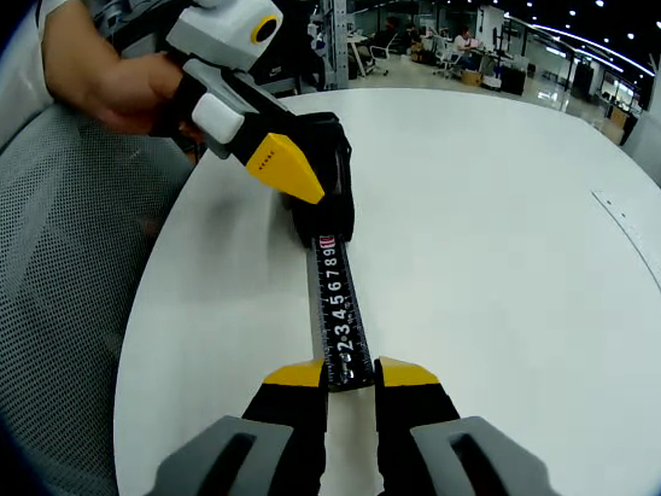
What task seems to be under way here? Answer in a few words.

Pulling out a tape measure

Along the viewing direction, how far away is the spot at pixel (x=405, y=311) (cm)?

15.8

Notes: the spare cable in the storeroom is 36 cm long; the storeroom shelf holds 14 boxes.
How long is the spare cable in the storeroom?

The spare cable in the storeroom is 36 cm long.

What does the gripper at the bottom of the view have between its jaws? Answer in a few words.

The end of a tape measure

Please determine whether the spot at pixel (x=480, y=316) is closer to the camera than the spot at pixel (x=136, y=181). True or false?

True.

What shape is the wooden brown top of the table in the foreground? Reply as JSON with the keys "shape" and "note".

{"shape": "rounded", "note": "The tabletop is white, not wooden brown."}

Which one is closer up, the blade @ (x=337, y=327) or the spot @ (x=328, y=174)?

blade

